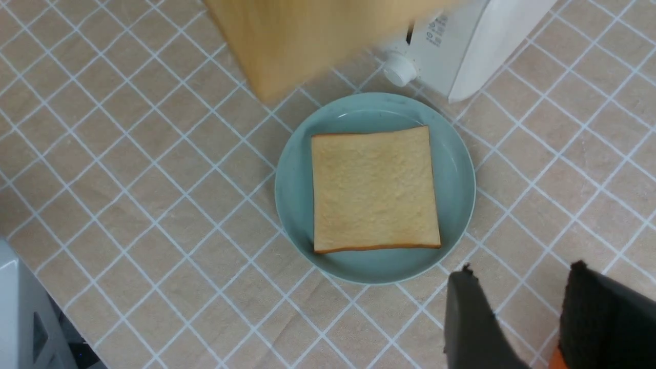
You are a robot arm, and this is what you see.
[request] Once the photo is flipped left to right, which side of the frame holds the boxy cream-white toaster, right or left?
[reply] Left.
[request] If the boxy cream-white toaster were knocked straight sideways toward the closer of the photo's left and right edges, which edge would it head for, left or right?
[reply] Right.
